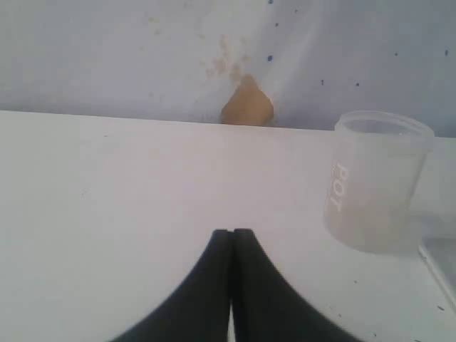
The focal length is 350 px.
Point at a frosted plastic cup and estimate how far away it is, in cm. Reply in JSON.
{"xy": [382, 149], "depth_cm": 34.2}
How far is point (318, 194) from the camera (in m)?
0.48
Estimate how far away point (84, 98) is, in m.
0.70
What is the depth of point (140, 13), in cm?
60.1
